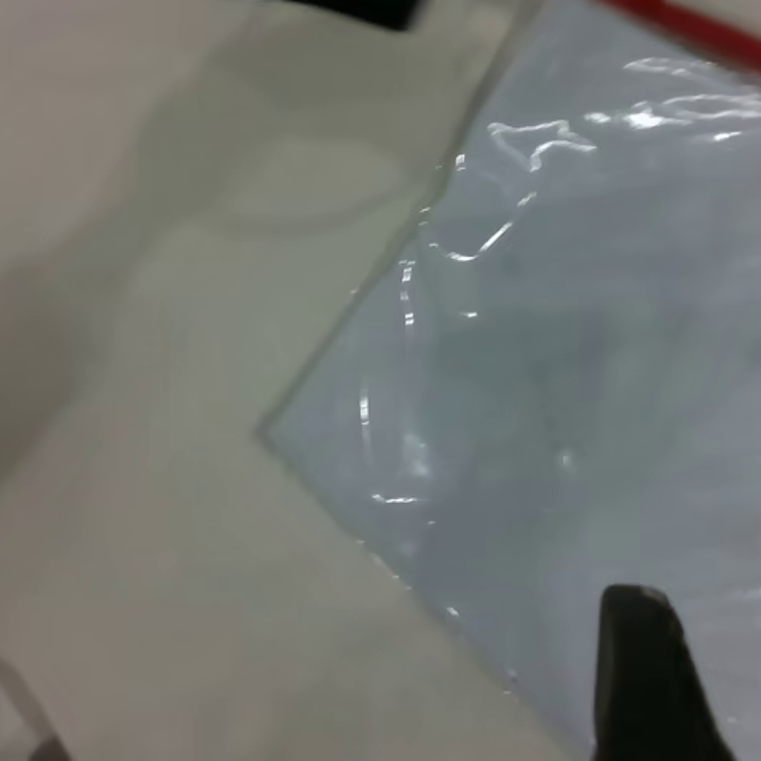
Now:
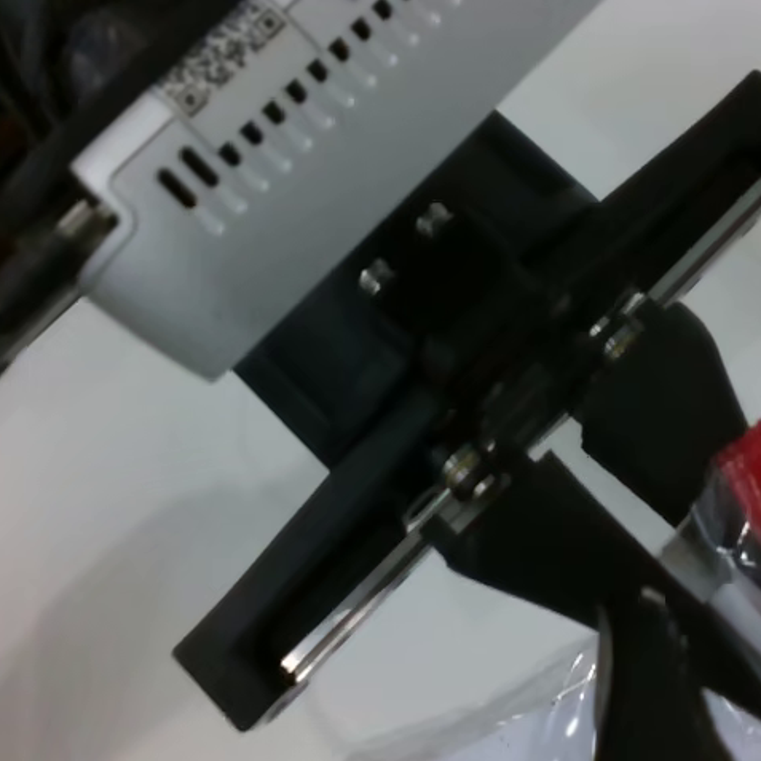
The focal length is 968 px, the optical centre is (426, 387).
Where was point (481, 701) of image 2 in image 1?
[374, 248]
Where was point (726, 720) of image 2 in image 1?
[534, 174]
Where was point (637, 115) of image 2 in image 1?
out of view
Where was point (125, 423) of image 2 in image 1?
out of view
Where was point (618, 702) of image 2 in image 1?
on the gripper
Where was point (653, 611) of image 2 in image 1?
on the gripper
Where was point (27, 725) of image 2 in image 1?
out of view
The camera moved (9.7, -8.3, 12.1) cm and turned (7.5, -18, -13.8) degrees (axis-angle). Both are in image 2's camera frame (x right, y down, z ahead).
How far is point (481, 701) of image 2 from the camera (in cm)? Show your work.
Same point in image 1: (374, 248)
Lens distortion: small
With the camera's turn undone = (374, 248) rotated by (-7.5, 18, 13.8) degrees = (701, 402)
Disparity in y = 402 − 701 = -299 px
Pixels from centre = 402 − 387 = 15 px
Depth = (focal length × move down − pixels from centre × move ahead) ÷ disparity = (968 × (-8.3) − 15 × 12.1) ÷ (-299) = (-8034.4 − 181.5) ÷ (-299) = -8215.9 ÷ (-299) = 27.5 cm
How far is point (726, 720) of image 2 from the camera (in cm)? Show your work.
Same point in image 1: (534, 174)
Lens distortion: small
With the camera's turn undone = (534, 174) rotated by (-7.5, 18, 13.8) degrees = (894, 362)
Disparity in y = 362 − 720 = -358 px
Pixels from centre = 362 − 387 = -25 px
Depth = (focal length × move down − pixels from centre × move ahead) ÷ disparity = (968 × (-8.3) − (-25) × 12.1) ÷ (-358) = (-8034.4 − (-302.5)) ÷ (-358) = -7731.9 ÷ (-358) = 21.6 cm
